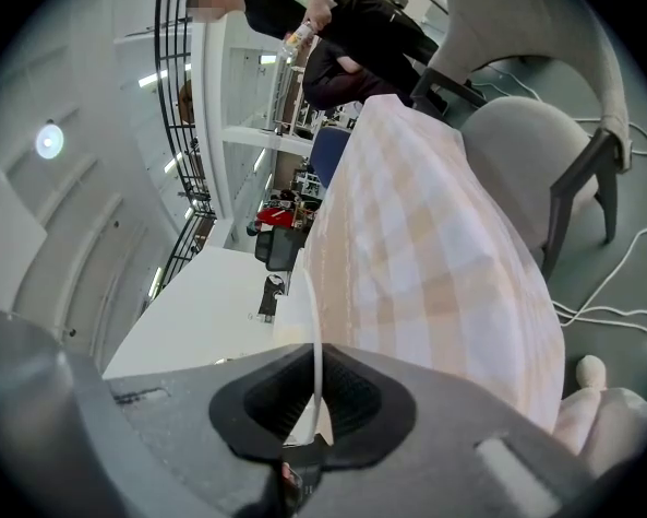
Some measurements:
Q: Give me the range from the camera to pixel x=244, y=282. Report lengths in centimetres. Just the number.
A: 194
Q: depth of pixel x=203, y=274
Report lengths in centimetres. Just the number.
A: 185
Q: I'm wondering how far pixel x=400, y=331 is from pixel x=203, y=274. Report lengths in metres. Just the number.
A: 2.36
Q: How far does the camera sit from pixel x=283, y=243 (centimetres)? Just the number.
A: 166
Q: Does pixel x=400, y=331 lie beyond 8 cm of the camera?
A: Yep.
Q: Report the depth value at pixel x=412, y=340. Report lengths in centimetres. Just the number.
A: 12
